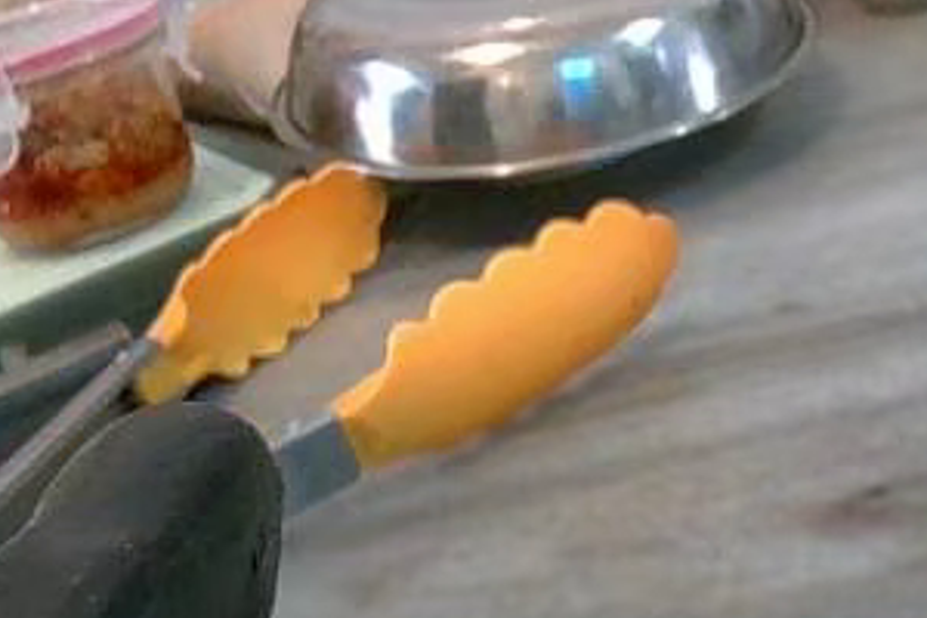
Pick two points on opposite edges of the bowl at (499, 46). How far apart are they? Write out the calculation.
Real span: about 15.4 cm
Endpoints: (288, 77), (802, 4)
Span in the image = sqrt((802 - 288)^2 + (77 - 4)^2) = 519 px
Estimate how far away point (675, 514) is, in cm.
22.9
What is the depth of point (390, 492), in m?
0.252
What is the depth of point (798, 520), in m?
0.220
